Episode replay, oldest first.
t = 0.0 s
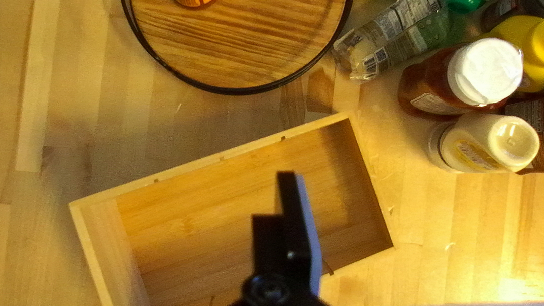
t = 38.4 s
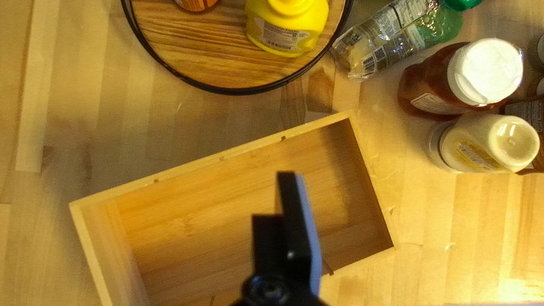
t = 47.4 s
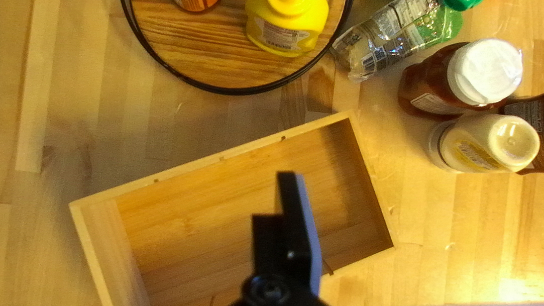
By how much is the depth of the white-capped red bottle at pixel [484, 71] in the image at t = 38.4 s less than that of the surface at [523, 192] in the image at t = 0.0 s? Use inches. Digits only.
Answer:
5.9
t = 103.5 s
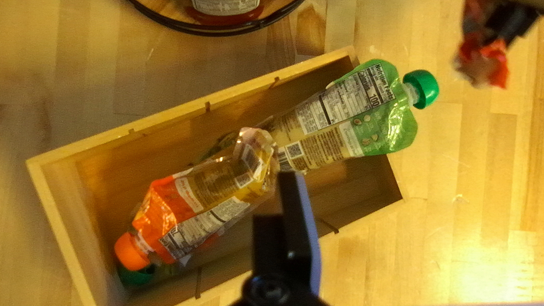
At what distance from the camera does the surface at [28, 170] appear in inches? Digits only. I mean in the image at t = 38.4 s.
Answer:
22.1
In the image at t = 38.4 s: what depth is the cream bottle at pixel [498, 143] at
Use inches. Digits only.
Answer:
17.4
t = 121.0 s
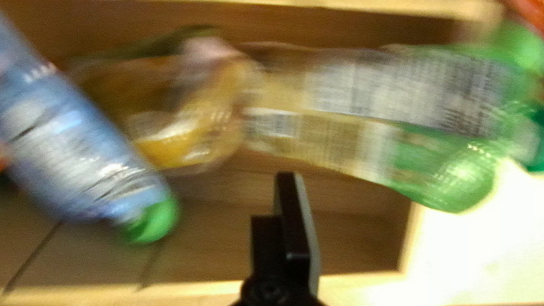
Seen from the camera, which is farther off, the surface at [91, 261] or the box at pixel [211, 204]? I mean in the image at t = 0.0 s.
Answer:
box at pixel [211, 204]
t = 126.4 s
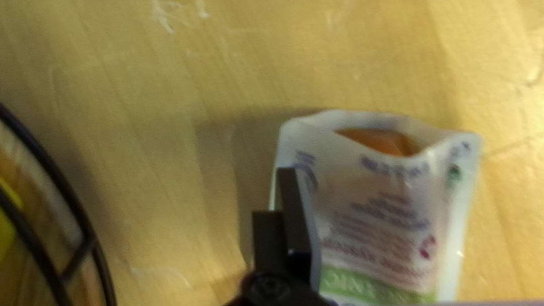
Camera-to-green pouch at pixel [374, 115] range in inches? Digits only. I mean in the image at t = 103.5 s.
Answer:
17.6
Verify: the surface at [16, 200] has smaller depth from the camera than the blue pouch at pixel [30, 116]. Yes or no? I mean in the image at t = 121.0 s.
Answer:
no
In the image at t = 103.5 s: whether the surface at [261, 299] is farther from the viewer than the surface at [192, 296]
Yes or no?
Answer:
no
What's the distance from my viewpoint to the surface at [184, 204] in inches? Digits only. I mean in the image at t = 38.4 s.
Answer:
21.9
